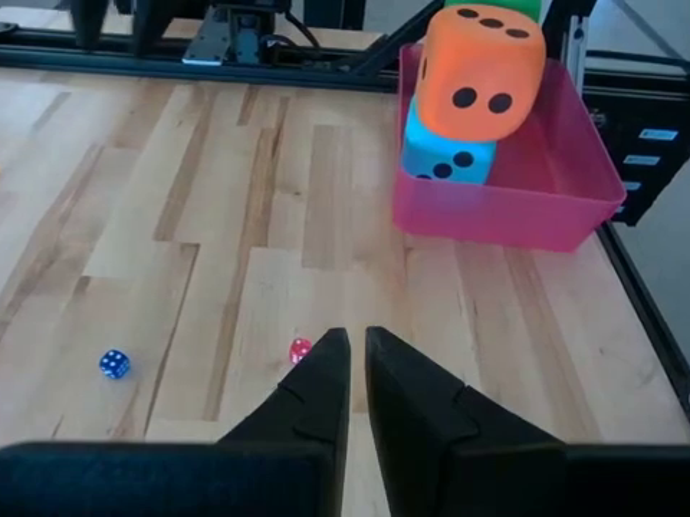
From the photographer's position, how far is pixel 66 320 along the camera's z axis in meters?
0.33

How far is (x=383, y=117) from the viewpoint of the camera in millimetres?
558

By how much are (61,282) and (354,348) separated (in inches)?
9.30

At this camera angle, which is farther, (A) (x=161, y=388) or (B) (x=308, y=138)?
(B) (x=308, y=138)

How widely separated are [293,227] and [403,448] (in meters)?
0.35

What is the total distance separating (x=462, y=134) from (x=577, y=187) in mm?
167

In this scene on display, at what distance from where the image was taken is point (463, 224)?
40.2 cm

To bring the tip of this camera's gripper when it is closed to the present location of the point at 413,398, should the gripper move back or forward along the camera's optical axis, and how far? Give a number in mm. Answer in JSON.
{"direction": "back", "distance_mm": 38}

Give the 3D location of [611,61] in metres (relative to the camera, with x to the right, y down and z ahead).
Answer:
(0.379, -0.282, 0.685)

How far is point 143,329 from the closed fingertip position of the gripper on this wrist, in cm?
27.1

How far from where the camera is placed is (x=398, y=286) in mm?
385

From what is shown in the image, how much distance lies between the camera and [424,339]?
35.3cm

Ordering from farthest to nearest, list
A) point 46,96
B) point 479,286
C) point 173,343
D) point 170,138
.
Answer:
point 46,96 > point 170,138 > point 479,286 > point 173,343

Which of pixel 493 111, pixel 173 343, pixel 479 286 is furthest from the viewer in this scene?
pixel 479 286

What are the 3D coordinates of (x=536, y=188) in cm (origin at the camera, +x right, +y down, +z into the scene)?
(19.5, -7.1, 48.8)

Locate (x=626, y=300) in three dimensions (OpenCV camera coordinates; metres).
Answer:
(0.233, 0.035, 0.399)

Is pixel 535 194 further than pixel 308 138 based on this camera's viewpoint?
No

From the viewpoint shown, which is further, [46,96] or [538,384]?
[46,96]

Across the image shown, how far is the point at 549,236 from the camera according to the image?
0.41 m

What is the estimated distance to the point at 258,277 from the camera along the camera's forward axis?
376mm

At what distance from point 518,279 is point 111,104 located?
0.48 metres

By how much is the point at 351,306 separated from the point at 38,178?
0.33 meters

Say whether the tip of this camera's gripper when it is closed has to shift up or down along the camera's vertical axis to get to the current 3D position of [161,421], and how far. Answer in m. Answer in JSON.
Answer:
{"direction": "down", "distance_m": 0.085}

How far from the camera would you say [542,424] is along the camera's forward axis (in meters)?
0.32

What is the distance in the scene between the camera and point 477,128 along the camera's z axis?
14.48 inches

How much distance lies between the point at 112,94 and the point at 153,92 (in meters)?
0.05

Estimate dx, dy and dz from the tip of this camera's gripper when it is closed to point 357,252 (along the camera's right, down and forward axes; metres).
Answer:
(0.007, -0.026, 0.297)
